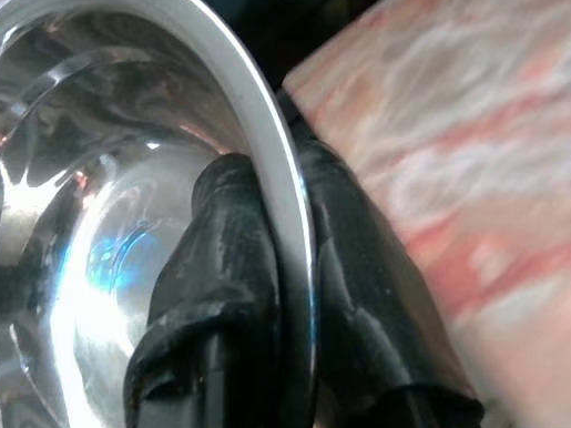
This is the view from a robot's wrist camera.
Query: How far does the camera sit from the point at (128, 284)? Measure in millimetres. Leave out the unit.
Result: 135
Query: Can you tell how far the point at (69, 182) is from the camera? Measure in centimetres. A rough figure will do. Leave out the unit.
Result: 14
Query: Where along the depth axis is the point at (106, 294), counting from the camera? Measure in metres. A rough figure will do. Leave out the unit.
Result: 0.14
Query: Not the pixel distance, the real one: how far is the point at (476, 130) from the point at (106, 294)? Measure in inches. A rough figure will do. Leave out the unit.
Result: 11
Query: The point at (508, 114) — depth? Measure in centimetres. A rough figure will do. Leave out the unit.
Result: 32
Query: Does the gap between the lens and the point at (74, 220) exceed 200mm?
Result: No.
